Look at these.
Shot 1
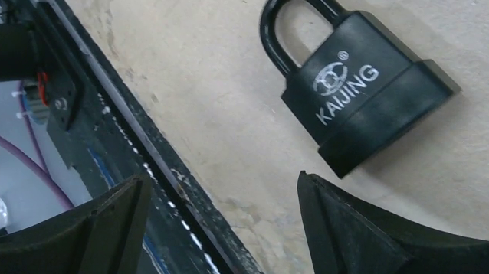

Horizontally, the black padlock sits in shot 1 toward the right.
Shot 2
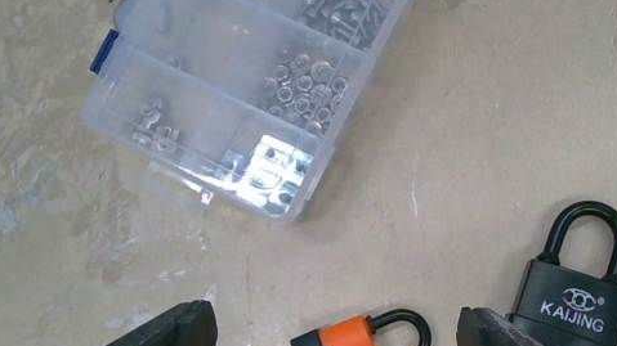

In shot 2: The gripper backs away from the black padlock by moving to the left.
